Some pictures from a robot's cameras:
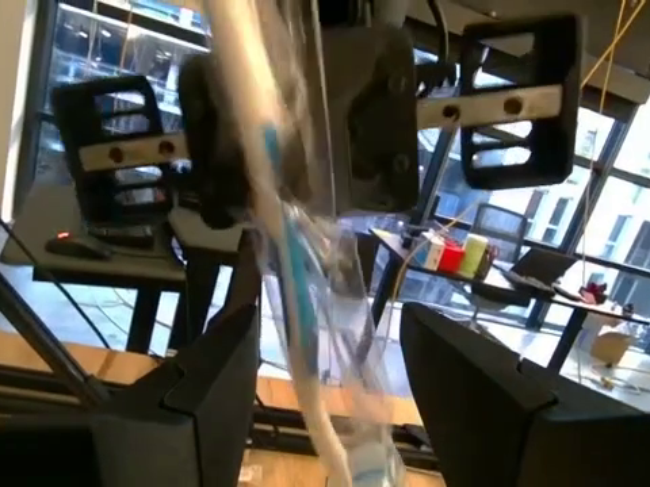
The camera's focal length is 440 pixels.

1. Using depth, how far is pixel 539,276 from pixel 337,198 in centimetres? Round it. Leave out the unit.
286
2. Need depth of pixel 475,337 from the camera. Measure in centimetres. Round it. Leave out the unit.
8
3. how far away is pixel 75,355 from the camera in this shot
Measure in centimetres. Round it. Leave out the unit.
67
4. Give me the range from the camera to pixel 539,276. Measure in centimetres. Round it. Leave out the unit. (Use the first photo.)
271
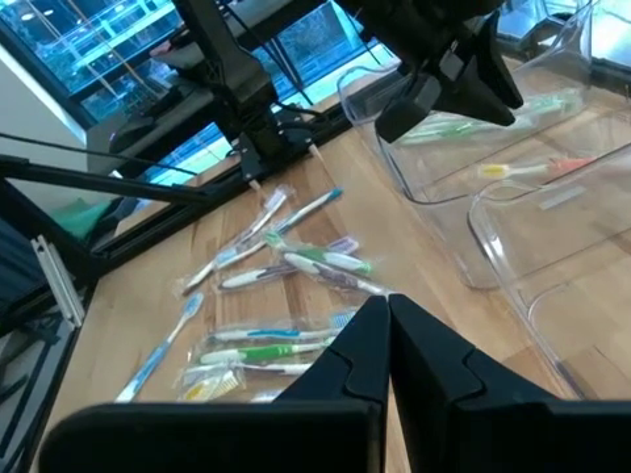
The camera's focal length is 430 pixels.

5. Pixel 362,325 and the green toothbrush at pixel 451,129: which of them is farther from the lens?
green toothbrush at pixel 451,129
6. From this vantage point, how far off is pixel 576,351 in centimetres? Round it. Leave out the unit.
26
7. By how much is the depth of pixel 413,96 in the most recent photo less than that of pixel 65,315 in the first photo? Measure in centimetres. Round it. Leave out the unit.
179
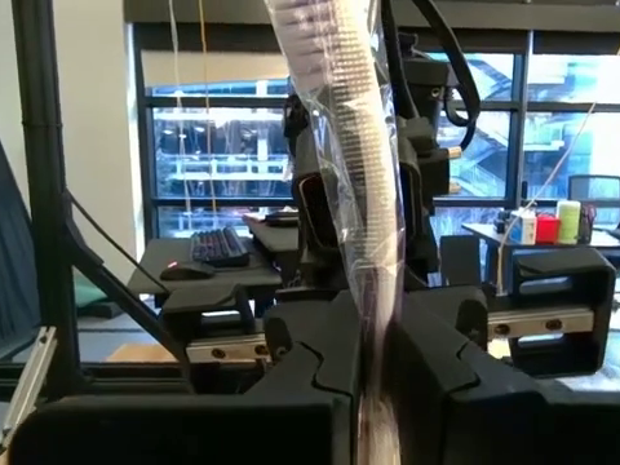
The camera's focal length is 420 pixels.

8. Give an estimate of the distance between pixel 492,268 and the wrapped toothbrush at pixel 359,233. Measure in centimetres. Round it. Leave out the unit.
255
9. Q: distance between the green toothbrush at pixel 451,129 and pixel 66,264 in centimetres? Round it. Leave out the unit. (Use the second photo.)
61
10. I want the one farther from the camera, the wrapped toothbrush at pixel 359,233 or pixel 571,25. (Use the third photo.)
pixel 571,25
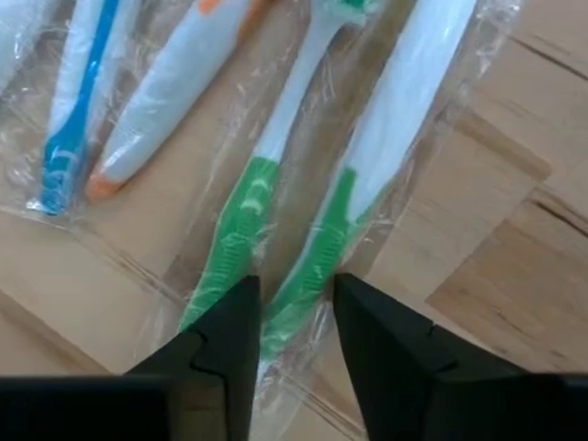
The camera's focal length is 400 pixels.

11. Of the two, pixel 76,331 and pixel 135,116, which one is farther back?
pixel 76,331
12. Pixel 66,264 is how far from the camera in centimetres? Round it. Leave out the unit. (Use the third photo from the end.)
69
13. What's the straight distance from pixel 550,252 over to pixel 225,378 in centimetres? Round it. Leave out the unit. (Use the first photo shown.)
300
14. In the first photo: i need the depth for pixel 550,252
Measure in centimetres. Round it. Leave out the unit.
273
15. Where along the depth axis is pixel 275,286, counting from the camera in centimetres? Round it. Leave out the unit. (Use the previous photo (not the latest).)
102
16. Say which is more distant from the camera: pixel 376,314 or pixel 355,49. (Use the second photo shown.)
pixel 355,49
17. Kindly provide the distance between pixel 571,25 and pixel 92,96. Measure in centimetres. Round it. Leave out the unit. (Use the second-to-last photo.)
375
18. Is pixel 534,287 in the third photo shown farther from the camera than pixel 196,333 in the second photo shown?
no
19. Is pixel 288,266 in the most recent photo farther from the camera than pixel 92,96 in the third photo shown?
no
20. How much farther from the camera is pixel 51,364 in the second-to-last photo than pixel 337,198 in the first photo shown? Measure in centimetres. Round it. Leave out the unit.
46
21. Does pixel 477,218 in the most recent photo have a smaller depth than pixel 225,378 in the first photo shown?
no
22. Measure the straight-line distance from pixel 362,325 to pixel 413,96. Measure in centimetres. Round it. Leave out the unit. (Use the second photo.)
25
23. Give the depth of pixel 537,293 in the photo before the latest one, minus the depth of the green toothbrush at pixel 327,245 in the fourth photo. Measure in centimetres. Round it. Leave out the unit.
7
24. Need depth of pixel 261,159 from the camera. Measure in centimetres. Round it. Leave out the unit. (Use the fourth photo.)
9
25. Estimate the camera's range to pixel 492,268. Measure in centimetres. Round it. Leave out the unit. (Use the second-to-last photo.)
240
